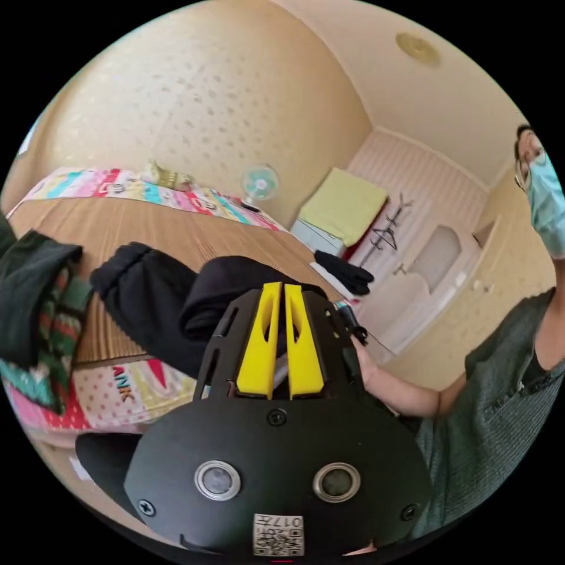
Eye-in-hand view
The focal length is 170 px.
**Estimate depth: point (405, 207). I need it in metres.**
1.95 meters

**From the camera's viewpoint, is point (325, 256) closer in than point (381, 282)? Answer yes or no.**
yes

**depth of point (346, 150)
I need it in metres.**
2.11 meters

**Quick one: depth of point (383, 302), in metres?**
2.25 meters

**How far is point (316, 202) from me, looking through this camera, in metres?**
2.39 meters

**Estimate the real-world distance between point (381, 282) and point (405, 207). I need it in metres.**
1.23 meters

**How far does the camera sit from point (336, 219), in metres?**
2.27 meters

